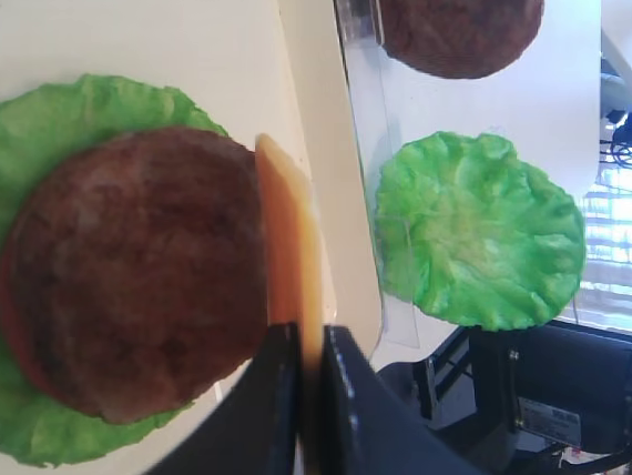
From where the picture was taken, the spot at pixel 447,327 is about 40.3 centimeters away.
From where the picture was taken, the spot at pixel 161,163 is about 15.8 centimeters away.
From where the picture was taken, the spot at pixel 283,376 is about 9.3 centimeters away.
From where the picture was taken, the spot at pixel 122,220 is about 15.0 centimeters away.
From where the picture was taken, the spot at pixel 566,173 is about 56.7 centimeters away.
